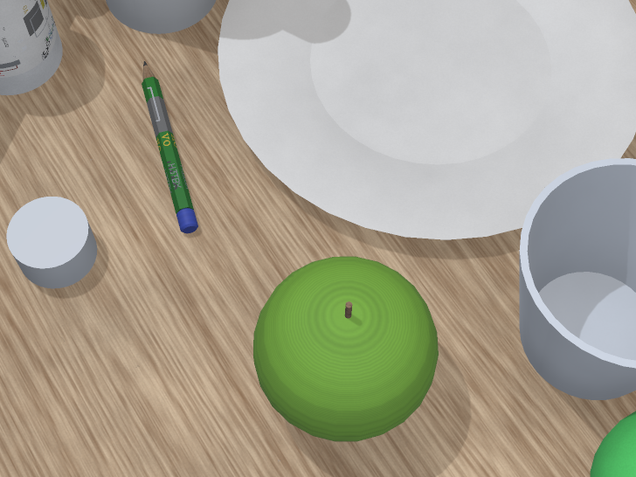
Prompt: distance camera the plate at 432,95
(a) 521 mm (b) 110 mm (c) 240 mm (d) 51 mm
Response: a

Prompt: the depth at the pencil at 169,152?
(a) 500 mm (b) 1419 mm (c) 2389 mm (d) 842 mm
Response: a

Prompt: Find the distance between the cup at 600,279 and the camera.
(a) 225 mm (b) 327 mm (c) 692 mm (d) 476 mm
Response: d

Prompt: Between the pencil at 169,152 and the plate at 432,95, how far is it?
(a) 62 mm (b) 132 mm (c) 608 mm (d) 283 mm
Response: b

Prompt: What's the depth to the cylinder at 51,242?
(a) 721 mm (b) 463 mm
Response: b

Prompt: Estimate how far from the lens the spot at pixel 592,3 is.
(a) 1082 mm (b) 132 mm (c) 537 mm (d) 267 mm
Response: c

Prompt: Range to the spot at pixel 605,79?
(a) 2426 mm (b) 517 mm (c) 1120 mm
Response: b

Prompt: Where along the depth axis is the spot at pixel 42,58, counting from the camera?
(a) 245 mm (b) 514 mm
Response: b

